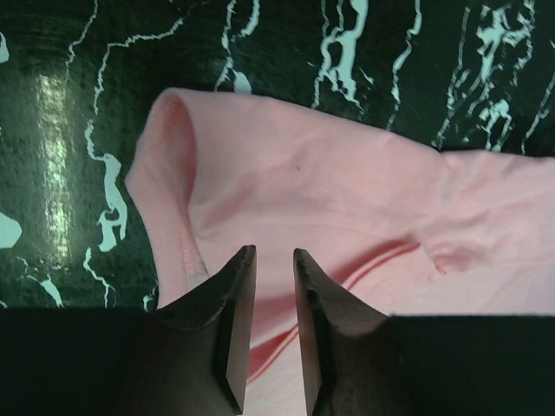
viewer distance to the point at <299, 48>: 17 centimetres
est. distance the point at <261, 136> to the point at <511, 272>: 29 centimetres
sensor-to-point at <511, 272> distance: 32 centimetres
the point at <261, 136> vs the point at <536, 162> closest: the point at <261, 136>
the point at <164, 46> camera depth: 15 centimetres
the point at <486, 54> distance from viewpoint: 21 centimetres
